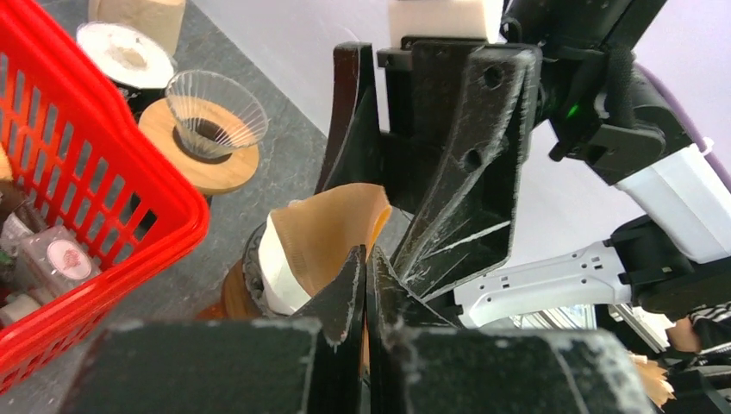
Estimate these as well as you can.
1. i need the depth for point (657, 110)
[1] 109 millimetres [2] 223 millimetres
2
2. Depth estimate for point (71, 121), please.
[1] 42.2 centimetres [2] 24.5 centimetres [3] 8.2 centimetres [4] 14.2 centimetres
2
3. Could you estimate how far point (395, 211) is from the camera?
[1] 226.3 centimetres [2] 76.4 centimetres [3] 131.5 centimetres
2
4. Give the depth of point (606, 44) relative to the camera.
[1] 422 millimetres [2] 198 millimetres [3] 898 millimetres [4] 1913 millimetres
2
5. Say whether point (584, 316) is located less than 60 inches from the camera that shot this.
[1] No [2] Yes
2
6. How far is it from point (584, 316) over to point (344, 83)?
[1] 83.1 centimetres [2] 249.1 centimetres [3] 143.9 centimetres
1
